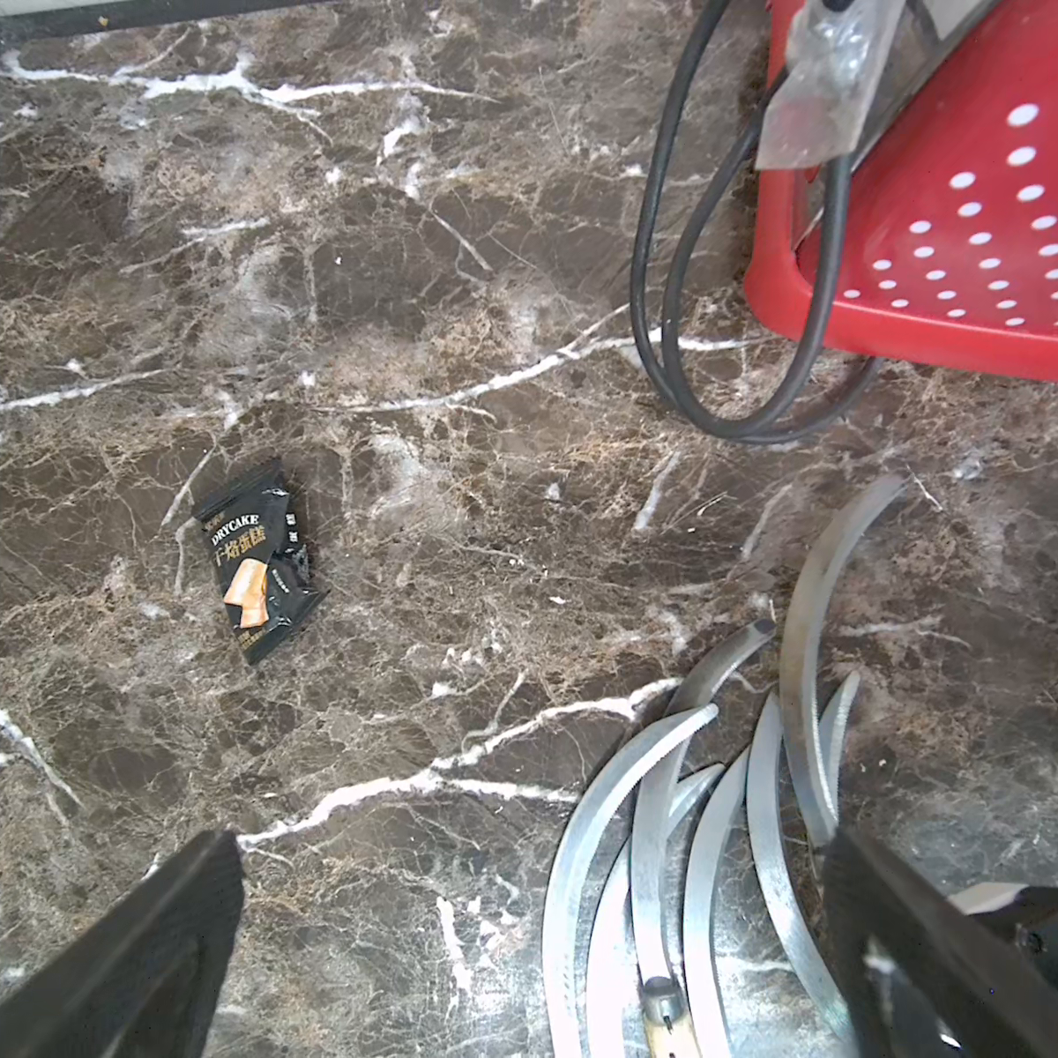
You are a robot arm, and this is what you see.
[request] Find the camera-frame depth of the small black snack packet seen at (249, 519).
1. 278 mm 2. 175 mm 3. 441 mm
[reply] 1
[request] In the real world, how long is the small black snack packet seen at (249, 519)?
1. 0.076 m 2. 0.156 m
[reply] 1
